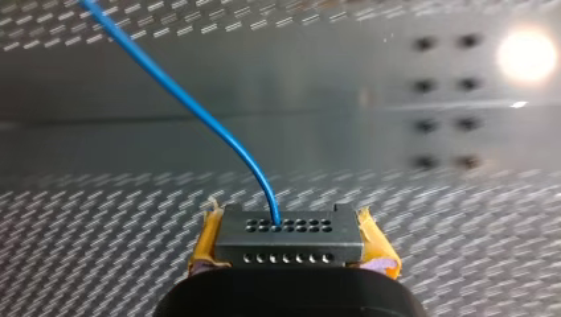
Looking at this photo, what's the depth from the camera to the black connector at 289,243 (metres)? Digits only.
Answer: 0.112
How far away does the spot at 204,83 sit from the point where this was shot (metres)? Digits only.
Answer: 0.324
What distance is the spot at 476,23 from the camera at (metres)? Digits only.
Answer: 0.277
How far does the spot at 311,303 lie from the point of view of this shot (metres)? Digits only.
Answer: 0.075
